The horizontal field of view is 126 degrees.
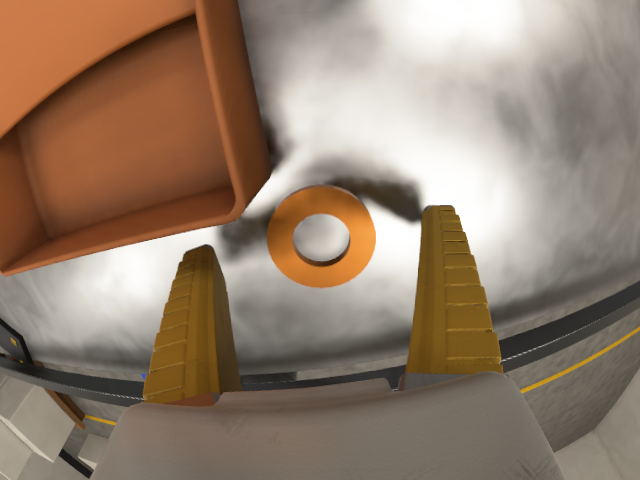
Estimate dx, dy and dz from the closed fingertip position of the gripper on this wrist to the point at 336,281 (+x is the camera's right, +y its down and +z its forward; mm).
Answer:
(12, 24, 22)

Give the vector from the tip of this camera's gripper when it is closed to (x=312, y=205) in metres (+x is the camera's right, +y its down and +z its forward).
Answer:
(-0.004, -0.024, 0.001)

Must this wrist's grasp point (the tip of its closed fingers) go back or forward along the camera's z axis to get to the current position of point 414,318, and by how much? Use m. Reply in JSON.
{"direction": "back", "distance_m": 0.089}

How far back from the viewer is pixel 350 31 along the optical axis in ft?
0.444

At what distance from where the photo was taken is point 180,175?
16.5 centimetres

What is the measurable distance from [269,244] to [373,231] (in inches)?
2.55

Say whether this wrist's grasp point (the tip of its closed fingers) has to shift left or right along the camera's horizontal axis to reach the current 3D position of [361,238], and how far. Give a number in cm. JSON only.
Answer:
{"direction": "right", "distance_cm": 2.6}

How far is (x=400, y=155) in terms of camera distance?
165 mm

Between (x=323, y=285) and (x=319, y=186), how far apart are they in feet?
0.217

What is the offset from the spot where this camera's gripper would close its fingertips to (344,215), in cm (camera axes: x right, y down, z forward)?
(1.5, -1.8, 0.4)

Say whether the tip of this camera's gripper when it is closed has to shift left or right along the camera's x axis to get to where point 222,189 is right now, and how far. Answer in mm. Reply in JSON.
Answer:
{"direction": "left", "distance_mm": 56}

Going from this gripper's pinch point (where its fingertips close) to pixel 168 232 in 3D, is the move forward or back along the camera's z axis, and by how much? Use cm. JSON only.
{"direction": "back", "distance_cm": 5.9}

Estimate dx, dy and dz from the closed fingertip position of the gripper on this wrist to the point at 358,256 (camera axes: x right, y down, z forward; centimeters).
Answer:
(2.5, 0.7, 1.5)

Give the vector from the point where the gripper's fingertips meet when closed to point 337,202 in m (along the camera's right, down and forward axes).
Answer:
(0.011, -0.025, 0.001)

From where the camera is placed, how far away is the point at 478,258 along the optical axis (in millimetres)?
193

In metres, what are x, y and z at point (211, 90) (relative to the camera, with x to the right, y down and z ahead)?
(-0.038, -0.052, 0.088)

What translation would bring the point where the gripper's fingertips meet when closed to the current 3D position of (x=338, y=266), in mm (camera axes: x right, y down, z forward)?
(13, 13, 18)

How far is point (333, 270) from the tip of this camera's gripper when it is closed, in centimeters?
2.7

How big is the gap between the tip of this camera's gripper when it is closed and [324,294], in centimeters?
5.0

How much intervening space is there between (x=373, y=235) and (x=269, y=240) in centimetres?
6.4
